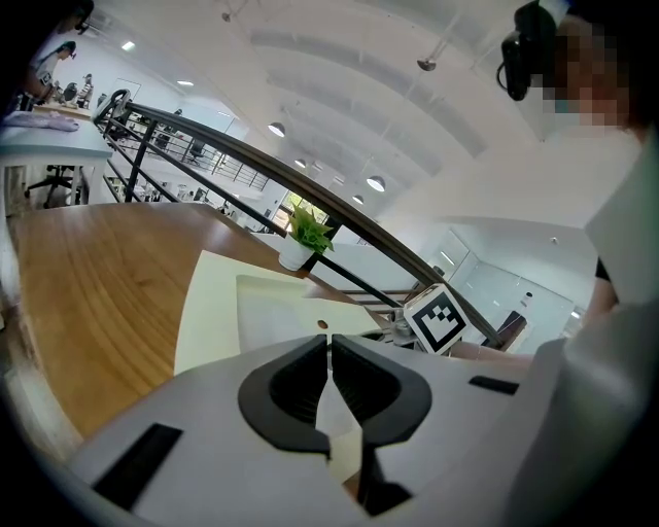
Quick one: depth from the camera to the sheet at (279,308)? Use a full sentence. The distance between the lens and the sheet at (279,308) is 0.30 m.
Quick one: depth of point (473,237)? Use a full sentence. The distance between the lens and point (473,237) is 2.70 m.
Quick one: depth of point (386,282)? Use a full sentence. The distance between the lens and point (386,282) is 2.15 m.
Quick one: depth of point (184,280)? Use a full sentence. The distance between the lens and point (184,280) is 0.20 m.
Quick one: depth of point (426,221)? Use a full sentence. The distance between the lens and point (426,221) is 3.14 m.
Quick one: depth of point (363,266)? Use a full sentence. The distance between the lens and point (363,266) is 2.06 m.
